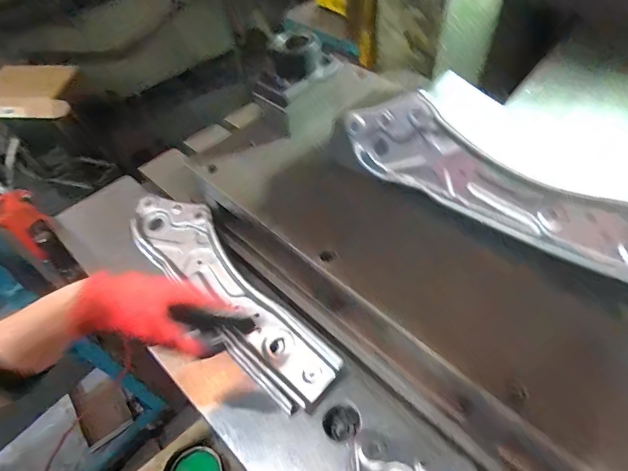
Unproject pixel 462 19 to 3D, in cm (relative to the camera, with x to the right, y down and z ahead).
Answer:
(34.5, -50.1, 89.4)

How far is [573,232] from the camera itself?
38.1 cm

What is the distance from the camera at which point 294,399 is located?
1.539ft

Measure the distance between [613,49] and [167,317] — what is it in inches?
49.58

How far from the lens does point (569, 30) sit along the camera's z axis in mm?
1002

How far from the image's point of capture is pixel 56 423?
1.182 m

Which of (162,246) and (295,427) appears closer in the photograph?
(295,427)

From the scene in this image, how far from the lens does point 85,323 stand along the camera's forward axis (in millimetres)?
334

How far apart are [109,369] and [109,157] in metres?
1.518

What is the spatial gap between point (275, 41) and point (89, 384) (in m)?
1.008

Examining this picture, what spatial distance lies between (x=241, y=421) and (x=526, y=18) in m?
1.202

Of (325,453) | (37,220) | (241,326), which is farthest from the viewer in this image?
(37,220)

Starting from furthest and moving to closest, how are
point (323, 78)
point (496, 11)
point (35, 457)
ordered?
point (35, 457) > point (496, 11) > point (323, 78)

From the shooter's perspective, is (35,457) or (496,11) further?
(35,457)

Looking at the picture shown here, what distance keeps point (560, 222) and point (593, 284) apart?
89 millimetres

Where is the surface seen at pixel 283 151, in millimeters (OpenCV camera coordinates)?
(-49, -138, 642)

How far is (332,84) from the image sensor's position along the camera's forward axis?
655 mm

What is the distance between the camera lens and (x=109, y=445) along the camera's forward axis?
127.9 cm

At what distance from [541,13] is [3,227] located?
129.0 cm

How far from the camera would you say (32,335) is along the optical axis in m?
0.327

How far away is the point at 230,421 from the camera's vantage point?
1.631 ft

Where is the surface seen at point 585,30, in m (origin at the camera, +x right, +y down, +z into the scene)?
(0.708, -0.535, 0.992)
